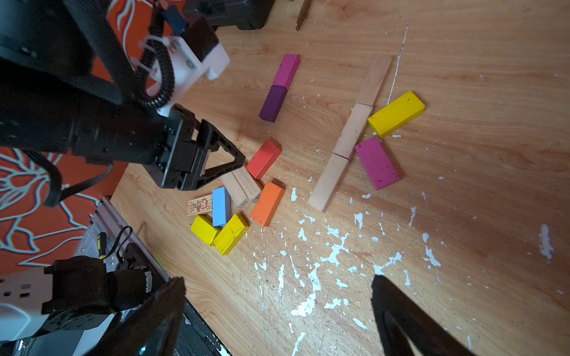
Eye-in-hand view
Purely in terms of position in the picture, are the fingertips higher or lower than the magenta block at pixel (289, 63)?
lower

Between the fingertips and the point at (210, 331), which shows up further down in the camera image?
the point at (210, 331)

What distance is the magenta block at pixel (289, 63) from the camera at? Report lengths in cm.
36.4

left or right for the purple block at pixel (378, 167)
right

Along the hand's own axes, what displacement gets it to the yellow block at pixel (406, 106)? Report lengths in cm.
right: 16.3, then up: 4.5, then forward: 20.5

